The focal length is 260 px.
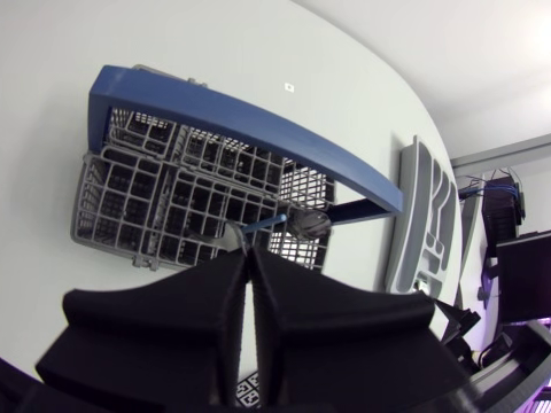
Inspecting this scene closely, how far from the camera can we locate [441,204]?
2.043ft

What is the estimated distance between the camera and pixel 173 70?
30.2 centimetres

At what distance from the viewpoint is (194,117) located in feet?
0.312

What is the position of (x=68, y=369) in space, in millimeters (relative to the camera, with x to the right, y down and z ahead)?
(-32, 28, 25)

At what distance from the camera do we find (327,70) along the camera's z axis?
1.539ft

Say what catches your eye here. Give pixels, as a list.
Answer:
- basket [140, 207]

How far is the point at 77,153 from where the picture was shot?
23.0 cm

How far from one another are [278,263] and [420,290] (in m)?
0.624

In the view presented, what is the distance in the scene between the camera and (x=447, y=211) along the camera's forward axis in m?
0.653

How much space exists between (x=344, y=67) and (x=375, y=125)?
14.7 cm

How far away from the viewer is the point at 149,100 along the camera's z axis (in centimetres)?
8.8

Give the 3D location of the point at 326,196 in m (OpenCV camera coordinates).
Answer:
(0.051, -0.009, 0.257)

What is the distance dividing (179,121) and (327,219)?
16.3cm

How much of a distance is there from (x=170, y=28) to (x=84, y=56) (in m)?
0.139

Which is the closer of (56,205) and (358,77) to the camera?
(56,205)

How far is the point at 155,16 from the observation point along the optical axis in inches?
11.34

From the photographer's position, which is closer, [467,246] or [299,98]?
[299,98]

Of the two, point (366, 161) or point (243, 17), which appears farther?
point (366, 161)
